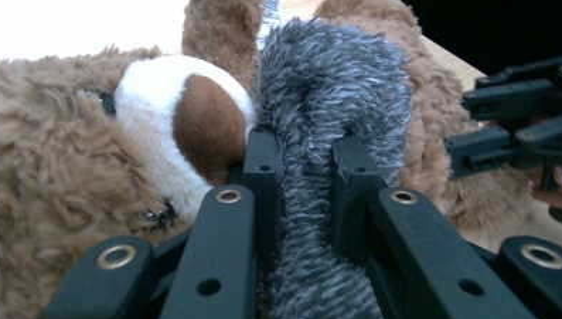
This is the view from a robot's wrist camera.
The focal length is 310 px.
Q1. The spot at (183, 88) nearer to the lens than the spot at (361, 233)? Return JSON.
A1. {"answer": false}

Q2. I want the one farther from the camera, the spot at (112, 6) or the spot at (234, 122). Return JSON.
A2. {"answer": "spot at (112, 6)"}

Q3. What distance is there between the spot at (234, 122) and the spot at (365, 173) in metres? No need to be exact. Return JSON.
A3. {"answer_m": 0.05}

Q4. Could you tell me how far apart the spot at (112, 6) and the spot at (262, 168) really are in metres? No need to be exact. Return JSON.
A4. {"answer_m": 0.32}

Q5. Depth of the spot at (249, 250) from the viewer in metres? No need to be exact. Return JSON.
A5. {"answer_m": 0.06}

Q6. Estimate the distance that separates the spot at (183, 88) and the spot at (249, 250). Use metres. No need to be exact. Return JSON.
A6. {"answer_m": 0.07}

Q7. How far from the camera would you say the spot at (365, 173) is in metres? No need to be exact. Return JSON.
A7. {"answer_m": 0.08}

